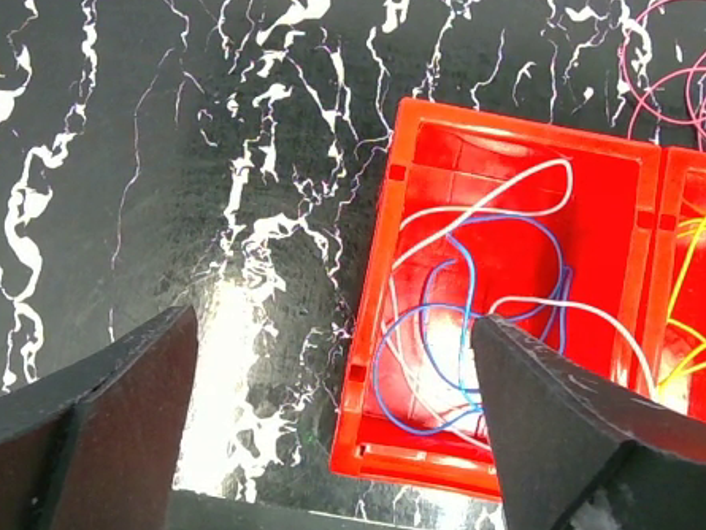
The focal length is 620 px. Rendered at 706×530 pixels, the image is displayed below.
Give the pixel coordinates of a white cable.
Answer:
[511, 188]

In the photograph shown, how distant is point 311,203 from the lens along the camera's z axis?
350 millimetres

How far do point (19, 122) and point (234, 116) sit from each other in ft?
0.407

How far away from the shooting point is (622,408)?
9.0cm

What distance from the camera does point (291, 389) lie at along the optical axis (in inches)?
13.49

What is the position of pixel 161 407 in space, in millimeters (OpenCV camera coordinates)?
(-37, 27, 119)

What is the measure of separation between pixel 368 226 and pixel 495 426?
0.223m

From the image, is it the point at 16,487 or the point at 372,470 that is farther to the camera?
the point at 372,470

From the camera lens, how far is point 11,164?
0.349 metres

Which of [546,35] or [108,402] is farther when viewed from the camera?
[546,35]

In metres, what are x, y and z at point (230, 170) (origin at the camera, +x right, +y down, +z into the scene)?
(-0.070, -0.054, 0.350)

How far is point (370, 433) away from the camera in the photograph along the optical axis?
0.312m

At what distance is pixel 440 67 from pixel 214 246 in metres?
0.165

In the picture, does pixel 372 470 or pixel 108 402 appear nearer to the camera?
pixel 108 402

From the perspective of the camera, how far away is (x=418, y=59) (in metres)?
0.356

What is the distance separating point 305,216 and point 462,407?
0.448 feet

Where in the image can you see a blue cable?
[381, 367]

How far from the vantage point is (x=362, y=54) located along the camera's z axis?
0.356 metres

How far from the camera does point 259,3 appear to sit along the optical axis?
35.7 centimetres
